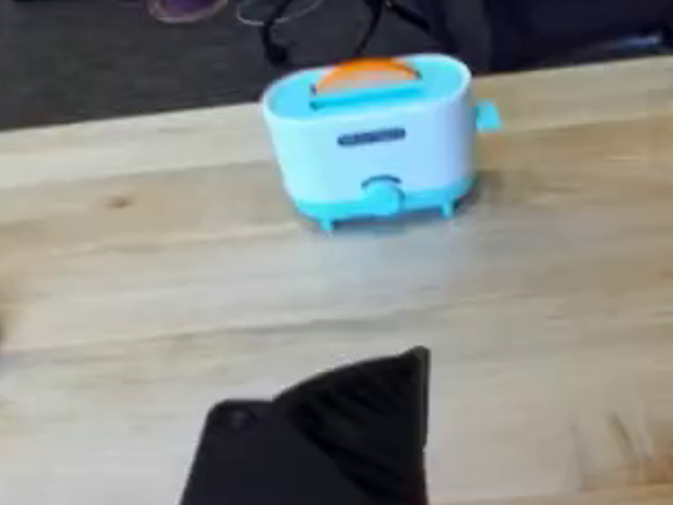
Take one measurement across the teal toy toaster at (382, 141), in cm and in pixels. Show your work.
Physical span ≈ 10.5 cm
Edges: (374, 61), (391, 215)
Apparent span = sqrt((391 - 374)^2 + (215 - 61)^2) = 155 px
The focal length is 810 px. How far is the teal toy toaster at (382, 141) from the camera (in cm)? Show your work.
Distance from the camera = focal length * physical span / apparent span = 810 * 10.5 / 155 = 54.9 cm
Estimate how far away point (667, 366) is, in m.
0.442
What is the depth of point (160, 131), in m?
0.693
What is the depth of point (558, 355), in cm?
45.7
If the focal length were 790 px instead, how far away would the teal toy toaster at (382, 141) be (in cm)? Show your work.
Distance from the camera = focal length * physical span / apparent span = 790 * 10.5 / 155 = 53.5 cm
